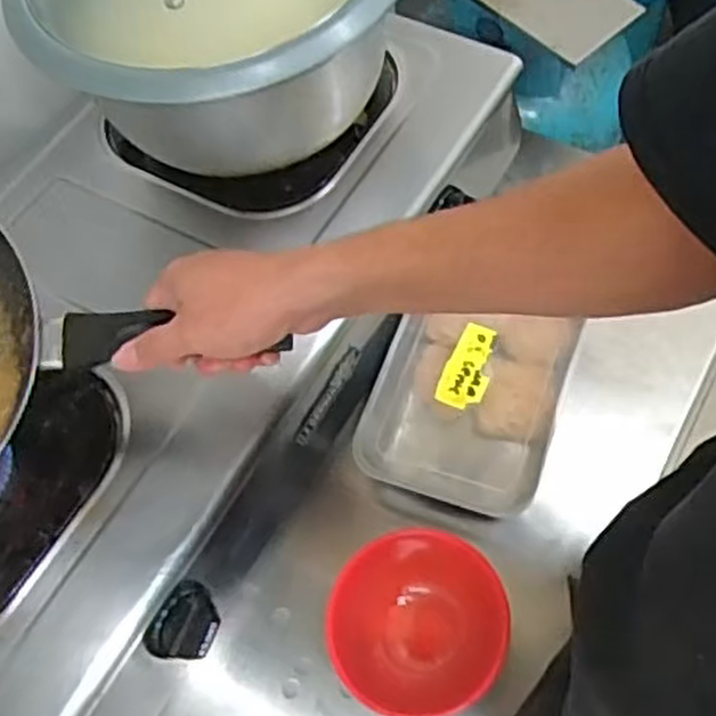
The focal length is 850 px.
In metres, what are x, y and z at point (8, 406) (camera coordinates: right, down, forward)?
(-0.226, 0.031, 0.572)

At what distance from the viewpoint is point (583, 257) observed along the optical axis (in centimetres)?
43.8

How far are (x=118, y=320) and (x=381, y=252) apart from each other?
18.4 cm

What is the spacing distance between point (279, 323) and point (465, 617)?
10.42 inches

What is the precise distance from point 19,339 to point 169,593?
0.198m

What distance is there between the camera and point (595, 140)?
990 millimetres

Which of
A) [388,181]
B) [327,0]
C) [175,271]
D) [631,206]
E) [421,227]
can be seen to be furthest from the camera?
[388,181]

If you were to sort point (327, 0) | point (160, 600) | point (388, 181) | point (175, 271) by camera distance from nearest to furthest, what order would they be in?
point (175, 271)
point (160, 600)
point (327, 0)
point (388, 181)

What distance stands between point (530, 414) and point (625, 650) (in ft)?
1.153

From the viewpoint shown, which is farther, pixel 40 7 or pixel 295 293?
pixel 40 7

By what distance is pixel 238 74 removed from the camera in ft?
1.838

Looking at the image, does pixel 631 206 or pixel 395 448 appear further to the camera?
pixel 395 448

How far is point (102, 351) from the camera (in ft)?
1.772

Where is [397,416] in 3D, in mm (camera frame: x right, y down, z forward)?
(34, 49, 710)

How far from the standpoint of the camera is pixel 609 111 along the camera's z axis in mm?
972

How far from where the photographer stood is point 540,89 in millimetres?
951

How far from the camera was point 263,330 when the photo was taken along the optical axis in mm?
484

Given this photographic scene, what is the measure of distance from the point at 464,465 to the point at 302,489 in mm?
138

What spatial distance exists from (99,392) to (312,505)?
0.672 ft

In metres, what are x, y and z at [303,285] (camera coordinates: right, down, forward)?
(-0.029, -0.040, 0.469)

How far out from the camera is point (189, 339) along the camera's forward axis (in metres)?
0.493

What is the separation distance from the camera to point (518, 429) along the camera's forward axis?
2.285 feet

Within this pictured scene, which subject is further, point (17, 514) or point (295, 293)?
point (17, 514)
